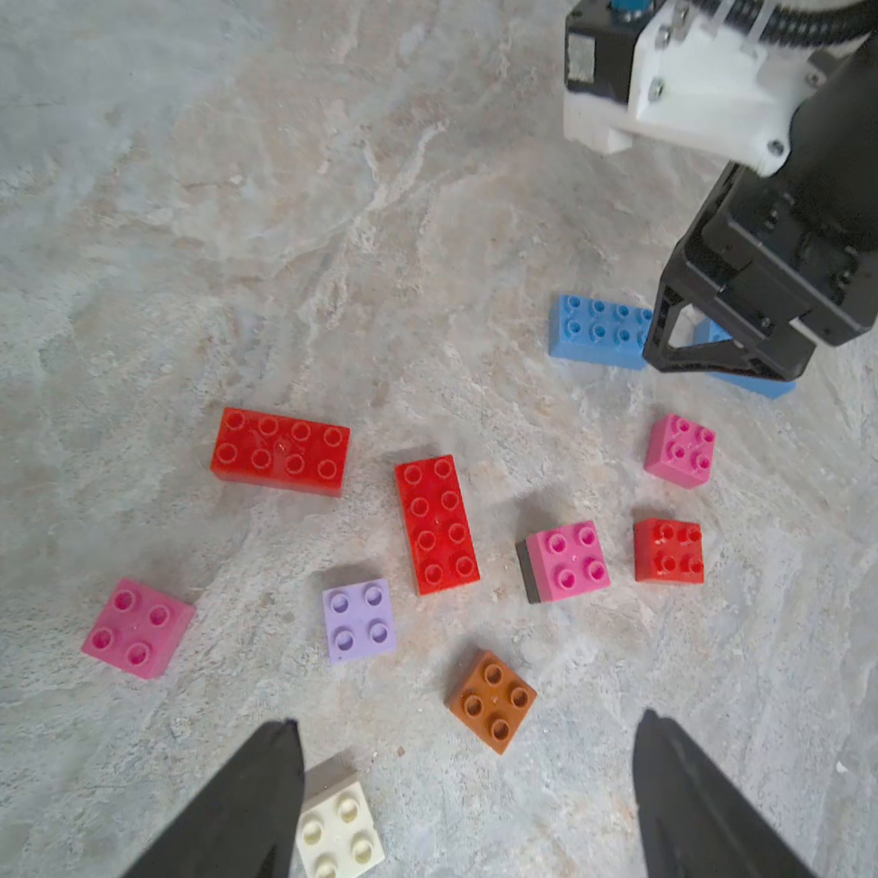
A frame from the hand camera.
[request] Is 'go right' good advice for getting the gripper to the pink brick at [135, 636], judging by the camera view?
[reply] no
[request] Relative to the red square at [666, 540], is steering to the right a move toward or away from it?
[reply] toward
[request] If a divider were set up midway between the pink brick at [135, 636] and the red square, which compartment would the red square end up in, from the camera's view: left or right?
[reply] right
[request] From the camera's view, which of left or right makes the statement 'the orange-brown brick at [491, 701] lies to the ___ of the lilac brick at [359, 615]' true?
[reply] right
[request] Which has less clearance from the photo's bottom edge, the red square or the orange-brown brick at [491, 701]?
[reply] the orange-brown brick
